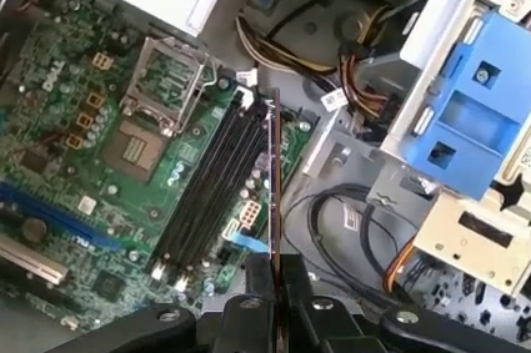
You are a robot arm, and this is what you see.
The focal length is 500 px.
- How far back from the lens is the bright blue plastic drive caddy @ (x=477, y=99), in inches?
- 9.0 in.
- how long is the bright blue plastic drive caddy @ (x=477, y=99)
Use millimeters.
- 81 mm.
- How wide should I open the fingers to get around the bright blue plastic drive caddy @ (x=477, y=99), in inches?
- 1.8 in.
